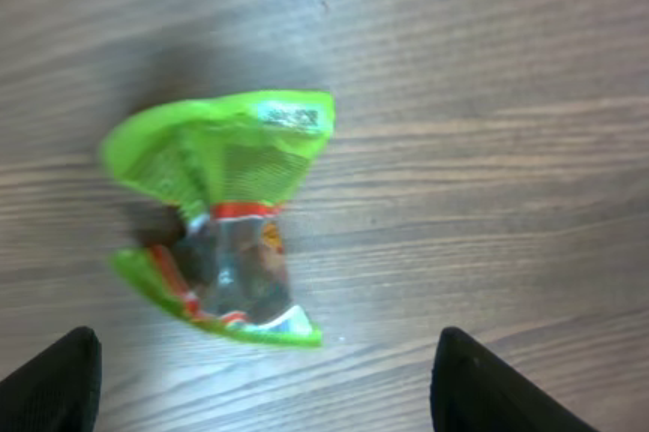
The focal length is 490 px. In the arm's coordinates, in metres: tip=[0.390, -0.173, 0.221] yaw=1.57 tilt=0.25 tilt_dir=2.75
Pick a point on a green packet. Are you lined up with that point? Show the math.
Green packet: pixel (216, 156)
Where the gripper would land: (226, 169)
Gap right in the image ≈ -0.006 m
Gap up in the image ≈ 0.008 m
Image right, in the arm's axes = (cos(yaw), sin(yaw)) = (cos(1.57), sin(1.57)) = (0.001, 1.000)
Image up, in the arm's axes = (-sin(yaw), cos(yaw)) = (-1.000, 0.001)
Move = gap right × image right + gap up × image up = -0.006 × (0.001, 1.000) + 0.008 × (-1.000, 0.001) = (-0.008, -0.006) m
Target = tip + move = (0.390, -0.173) + (-0.008, -0.006) = (0.382, -0.179) m
Distance to move = √((-0.008)² + (-0.006)²) = 0.010 m
Lined up (within 0.02 m)? 0.010 < 0.02, so yes
